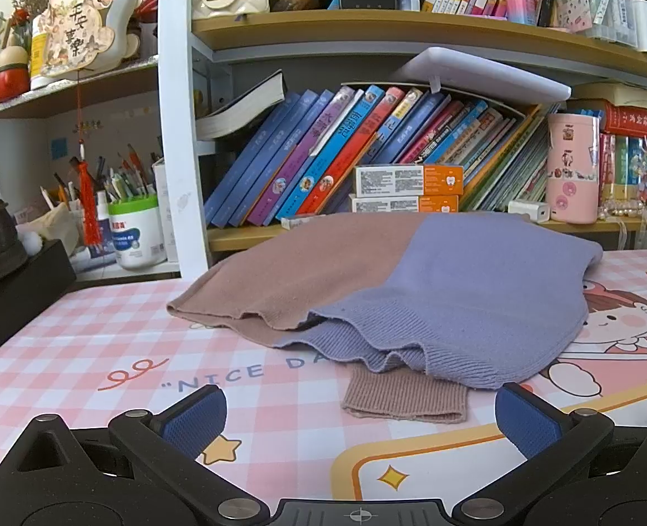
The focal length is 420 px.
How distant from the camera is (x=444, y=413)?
0.22 metres

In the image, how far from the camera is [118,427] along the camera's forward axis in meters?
0.08

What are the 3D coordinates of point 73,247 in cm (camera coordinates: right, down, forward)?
(-42.7, -3.2, 61.6)

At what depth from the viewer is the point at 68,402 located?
0.844ft

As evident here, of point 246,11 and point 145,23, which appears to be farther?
point 145,23

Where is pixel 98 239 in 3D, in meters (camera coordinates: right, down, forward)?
(-0.321, -0.037, 0.530)

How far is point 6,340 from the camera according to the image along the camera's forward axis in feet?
1.20

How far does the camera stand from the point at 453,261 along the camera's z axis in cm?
41.2

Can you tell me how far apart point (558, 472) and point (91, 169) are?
32.15 inches

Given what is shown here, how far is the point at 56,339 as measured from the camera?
1.191ft

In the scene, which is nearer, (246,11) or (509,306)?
(509,306)

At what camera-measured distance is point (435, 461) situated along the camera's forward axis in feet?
0.63

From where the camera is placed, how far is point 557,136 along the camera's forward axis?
0.52 metres

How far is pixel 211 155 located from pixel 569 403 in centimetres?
54.5

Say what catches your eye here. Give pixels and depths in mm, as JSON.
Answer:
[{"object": "pink checked desk mat", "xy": [84, 348], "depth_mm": 341}]

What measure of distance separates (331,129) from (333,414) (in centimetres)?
42.9

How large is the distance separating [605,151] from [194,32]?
66.5cm

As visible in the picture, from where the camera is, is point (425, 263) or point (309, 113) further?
point (309, 113)
